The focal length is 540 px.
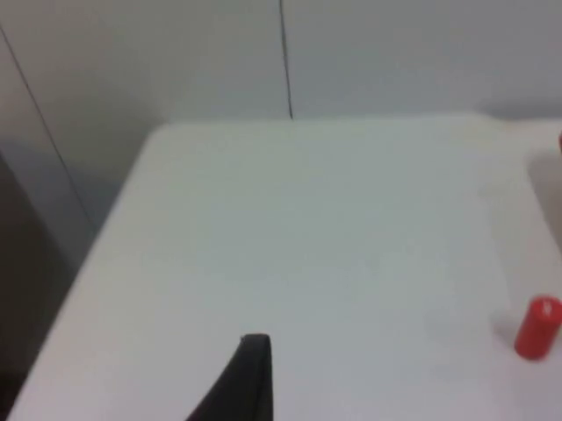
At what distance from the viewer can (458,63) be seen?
0.764 m

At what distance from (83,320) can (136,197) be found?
0.668 ft

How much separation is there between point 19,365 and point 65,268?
0.406m

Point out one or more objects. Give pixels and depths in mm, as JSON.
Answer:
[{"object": "red cylinder", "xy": [536, 327], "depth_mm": 454}]

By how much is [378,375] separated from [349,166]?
0.324 metres

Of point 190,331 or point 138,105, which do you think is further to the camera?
point 138,105

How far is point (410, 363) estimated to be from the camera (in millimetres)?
486

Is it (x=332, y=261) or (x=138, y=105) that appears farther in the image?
(x=138, y=105)

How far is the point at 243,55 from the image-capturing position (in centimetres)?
76.0

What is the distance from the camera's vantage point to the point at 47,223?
39.65 inches

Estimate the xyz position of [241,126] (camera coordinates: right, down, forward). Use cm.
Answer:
(-6.7, -14.4, 83.0)

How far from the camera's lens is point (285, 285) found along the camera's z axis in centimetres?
56.9

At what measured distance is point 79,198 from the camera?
96.8 cm

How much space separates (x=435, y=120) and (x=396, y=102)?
0.211 ft

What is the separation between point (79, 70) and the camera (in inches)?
31.12

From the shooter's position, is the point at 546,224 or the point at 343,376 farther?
the point at 546,224

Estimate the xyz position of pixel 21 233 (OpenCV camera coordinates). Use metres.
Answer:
(-0.496, 0.026, 1.026)

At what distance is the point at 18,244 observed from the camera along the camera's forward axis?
3.423 feet
